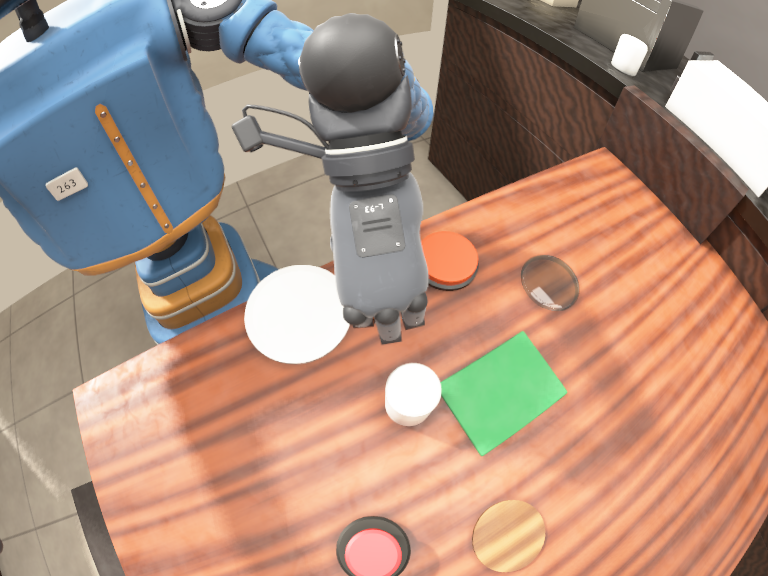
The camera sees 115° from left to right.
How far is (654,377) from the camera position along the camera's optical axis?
0.568 meters

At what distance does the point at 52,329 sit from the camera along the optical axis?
4.422 feet

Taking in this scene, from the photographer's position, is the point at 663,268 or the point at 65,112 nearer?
the point at 65,112

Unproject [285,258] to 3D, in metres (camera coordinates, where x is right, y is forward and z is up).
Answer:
(-0.412, 1.567, 0.123)

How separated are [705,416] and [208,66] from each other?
9.990 ft

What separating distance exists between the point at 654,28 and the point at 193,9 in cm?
110.6

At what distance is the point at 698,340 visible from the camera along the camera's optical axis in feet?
1.983

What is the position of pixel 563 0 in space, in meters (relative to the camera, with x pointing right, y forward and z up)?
(0.665, 1.033, 1.066)

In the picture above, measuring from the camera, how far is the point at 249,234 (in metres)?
1.628

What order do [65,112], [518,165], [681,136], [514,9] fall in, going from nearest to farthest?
[65,112]
[681,136]
[514,9]
[518,165]

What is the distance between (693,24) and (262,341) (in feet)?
4.890

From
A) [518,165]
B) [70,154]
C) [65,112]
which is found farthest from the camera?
[518,165]

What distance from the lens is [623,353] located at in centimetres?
59.3

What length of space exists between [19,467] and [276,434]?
1.627 metres

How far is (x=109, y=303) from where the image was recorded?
1432 mm

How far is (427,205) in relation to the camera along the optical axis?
1.732 metres

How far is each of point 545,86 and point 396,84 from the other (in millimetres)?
1057

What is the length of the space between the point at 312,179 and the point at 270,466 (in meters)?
1.539

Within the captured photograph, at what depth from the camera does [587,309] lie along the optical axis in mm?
637

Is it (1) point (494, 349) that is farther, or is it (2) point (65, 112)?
(1) point (494, 349)

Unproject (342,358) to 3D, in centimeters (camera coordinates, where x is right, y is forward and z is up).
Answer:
(-6.4, 58.5, -10.9)

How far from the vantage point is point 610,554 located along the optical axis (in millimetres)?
420

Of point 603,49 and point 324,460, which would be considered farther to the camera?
point 603,49
